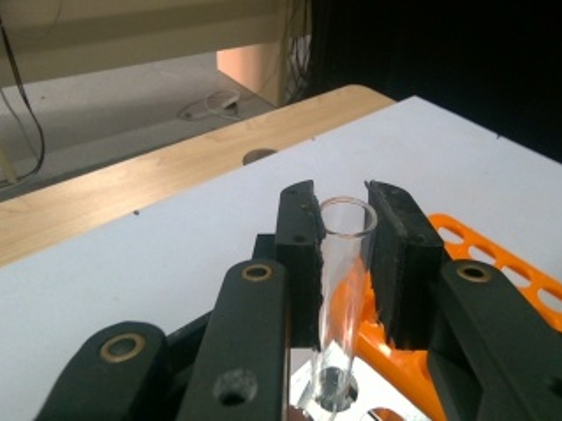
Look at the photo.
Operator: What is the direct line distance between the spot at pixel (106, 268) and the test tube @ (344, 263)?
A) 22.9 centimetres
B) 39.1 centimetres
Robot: A) 22.9 centimetres
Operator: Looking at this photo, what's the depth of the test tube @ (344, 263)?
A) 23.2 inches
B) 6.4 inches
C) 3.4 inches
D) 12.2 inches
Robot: C) 3.4 inches
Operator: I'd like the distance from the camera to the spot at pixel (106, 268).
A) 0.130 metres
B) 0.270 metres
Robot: B) 0.270 metres
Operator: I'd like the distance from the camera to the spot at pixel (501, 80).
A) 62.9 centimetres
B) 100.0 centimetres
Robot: B) 100.0 centimetres
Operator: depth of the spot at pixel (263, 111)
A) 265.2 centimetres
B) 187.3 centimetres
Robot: B) 187.3 centimetres
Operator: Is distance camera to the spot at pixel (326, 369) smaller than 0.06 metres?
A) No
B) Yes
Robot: A) No
